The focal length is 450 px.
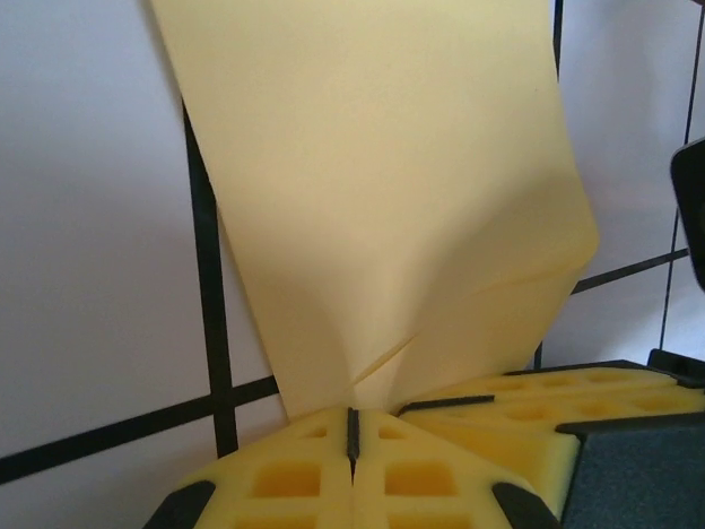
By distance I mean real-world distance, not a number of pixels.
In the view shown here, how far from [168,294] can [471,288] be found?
0.075 m

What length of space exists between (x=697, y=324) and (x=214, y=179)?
0.839 feet

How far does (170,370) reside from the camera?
73 millimetres

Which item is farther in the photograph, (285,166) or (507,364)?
(507,364)

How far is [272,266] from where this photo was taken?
0.081 meters

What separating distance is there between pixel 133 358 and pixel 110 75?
0.137 feet

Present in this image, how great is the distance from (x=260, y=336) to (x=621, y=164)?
0.140m

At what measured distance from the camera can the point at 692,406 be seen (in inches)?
3.41

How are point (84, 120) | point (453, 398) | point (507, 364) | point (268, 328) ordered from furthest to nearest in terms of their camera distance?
point (507, 364) > point (453, 398) > point (268, 328) > point (84, 120)

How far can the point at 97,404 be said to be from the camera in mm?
67

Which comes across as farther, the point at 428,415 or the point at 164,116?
the point at 428,415

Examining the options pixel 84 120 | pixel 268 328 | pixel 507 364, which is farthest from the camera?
pixel 507 364

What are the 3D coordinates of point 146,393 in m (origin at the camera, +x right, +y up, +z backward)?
(-0.033, -0.021, -0.071)

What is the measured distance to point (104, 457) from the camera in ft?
0.225

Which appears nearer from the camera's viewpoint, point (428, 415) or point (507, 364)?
point (428, 415)

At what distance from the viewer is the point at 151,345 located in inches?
2.77

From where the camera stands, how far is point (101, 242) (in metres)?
0.064

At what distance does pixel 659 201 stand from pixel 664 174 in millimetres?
11

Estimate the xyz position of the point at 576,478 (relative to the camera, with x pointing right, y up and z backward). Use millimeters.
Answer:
(38, -36, -74)

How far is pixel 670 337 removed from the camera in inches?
8.15

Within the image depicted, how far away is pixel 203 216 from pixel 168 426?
0.117 ft

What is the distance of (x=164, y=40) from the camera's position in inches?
2.56

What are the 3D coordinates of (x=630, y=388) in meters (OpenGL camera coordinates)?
(0.063, -0.028, -0.101)
